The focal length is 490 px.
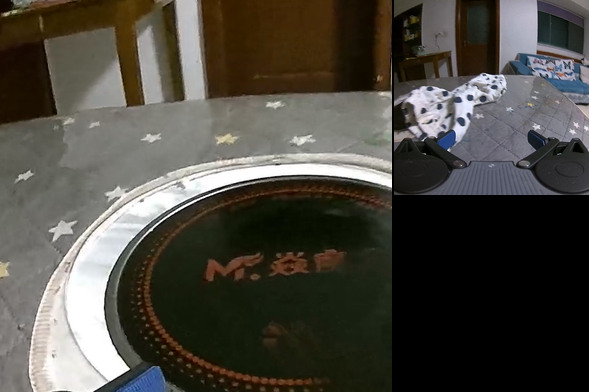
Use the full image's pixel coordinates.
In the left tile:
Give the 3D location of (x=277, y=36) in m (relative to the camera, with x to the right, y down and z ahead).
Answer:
(0.377, -0.813, 2.349)

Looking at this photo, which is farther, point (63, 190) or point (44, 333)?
point (63, 190)

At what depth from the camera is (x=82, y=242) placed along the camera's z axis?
35.0cm

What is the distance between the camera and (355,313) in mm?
246

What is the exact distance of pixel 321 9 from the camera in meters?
2.249

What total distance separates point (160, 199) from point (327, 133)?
0.181 m

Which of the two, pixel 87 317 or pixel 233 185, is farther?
pixel 233 185

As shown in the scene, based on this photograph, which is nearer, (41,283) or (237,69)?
(41,283)

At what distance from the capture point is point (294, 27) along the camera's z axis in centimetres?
231.5

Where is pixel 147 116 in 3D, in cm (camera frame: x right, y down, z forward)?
(-6.0, -9.4, 57.6)

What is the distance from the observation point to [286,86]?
246.5cm

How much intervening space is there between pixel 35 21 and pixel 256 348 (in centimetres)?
153.4

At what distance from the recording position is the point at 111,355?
0.818 ft

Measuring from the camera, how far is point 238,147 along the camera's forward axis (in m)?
0.453

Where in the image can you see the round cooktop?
[266,288]

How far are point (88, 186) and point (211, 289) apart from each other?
0.191 meters

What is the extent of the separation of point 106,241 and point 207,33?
79.47 inches

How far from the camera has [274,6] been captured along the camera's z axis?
7.494 ft
